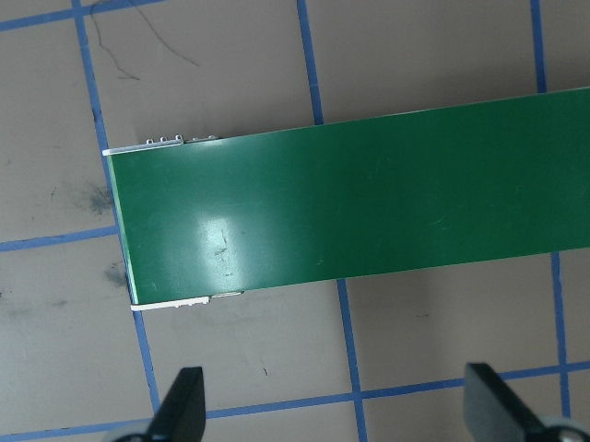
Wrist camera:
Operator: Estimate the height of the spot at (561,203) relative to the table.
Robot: 6.0 centimetres
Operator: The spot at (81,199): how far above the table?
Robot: 0.0 centimetres
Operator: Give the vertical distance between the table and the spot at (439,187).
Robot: 6.5 centimetres
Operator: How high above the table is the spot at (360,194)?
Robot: 6.6 centimetres
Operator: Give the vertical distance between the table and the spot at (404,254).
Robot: 6.8 centimetres
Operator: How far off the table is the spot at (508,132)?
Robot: 6.3 centimetres
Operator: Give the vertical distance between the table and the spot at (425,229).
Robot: 6.7 centimetres
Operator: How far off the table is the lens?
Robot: 47.7 centimetres
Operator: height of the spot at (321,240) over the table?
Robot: 6.8 centimetres
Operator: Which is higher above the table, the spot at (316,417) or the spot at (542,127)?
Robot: The spot at (542,127)
